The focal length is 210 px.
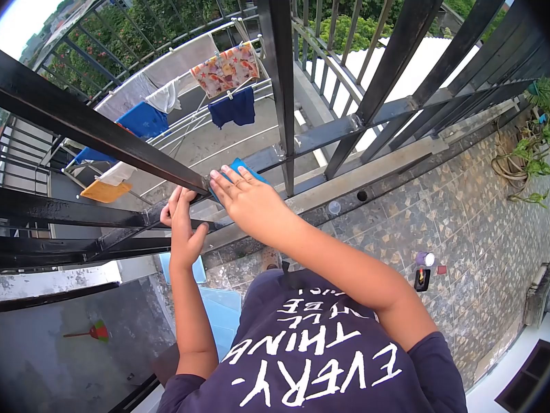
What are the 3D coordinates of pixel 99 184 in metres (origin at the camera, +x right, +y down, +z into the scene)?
(-1.408, -0.178, 1.266)

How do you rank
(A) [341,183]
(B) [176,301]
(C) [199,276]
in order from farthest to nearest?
(C) [199,276]
(A) [341,183]
(B) [176,301]

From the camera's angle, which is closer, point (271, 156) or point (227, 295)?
point (271, 156)

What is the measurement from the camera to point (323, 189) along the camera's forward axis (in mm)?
957

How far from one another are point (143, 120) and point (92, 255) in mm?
1230

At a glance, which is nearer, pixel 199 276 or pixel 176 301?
pixel 176 301

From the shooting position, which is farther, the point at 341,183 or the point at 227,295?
the point at 227,295

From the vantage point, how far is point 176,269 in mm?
347

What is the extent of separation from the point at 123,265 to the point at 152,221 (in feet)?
3.770

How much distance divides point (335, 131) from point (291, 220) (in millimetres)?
200

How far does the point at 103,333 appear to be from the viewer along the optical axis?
62.42 inches

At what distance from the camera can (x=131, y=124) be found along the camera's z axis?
1.182m

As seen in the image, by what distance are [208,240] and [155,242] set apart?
1.319ft

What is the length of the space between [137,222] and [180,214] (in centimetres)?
12.8

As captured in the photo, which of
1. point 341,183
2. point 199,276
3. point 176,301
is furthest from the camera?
point 199,276

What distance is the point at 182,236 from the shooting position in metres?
0.343

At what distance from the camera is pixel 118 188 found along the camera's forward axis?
1.491m

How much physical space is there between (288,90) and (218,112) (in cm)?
169.9

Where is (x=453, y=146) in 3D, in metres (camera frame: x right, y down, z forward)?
(1.800, -0.590, 1.493)

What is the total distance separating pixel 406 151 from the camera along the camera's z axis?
96.5 cm

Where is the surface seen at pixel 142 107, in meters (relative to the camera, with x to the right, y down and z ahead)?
(-0.888, -0.673, 1.110)

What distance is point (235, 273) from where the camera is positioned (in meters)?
1.474

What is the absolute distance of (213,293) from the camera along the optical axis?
1.482m
